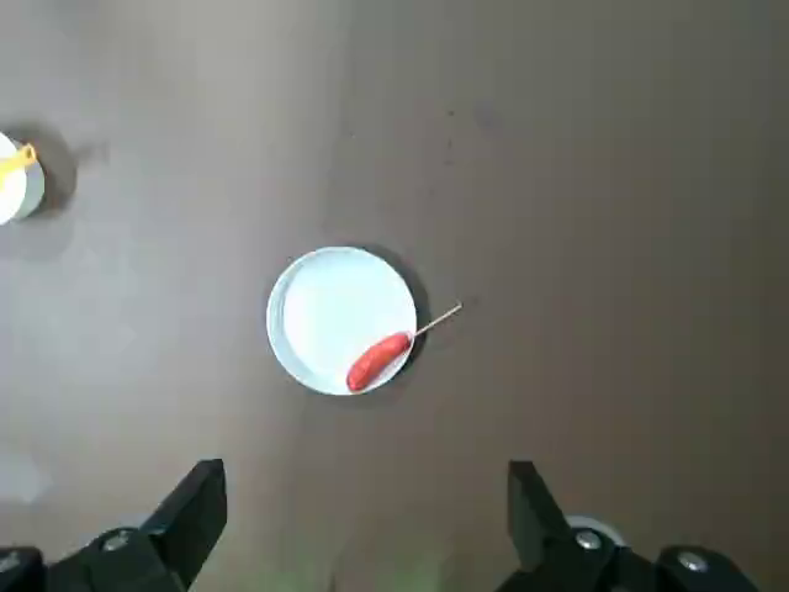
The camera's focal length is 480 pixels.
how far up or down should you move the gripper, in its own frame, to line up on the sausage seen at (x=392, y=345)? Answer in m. Down 0.051 meters
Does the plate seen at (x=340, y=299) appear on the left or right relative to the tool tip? Left
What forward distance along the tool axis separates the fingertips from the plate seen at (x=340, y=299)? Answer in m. 0.436 meters
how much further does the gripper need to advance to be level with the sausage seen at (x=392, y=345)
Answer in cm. 41.3 centimeters
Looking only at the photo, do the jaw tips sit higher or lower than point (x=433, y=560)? Higher
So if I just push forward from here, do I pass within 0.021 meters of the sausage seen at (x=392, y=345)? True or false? False
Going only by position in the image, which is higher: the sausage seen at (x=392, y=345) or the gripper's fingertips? The sausage seen at (x=392, y=345)
